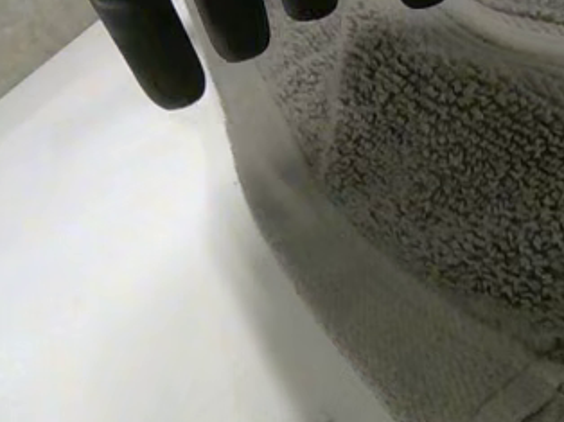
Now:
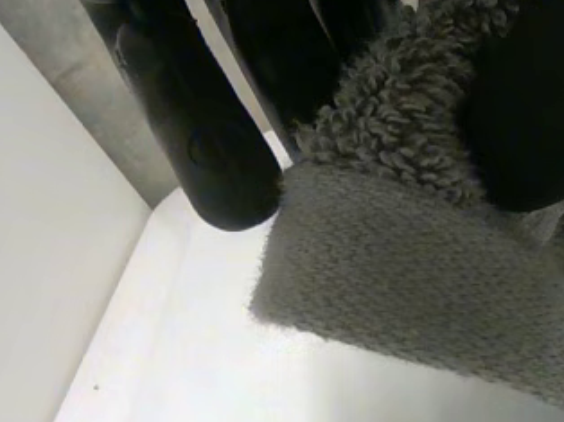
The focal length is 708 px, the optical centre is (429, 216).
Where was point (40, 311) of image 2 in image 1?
out of view
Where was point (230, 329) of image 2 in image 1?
out of view
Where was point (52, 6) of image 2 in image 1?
out of view
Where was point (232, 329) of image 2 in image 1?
out of view
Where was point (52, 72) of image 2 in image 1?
out of view
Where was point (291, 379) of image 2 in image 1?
out of view
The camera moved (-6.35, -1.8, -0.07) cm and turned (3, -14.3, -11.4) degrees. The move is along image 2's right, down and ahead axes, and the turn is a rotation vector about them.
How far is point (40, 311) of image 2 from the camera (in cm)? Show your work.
Same point in image 1: out of view, so can't triangulate
Estimated depth ≈ 43.0 cm
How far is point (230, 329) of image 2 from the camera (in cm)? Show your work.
Same point in image 1: out of view, so can't triangulate
Estimated depth ≈ 34.7 cm
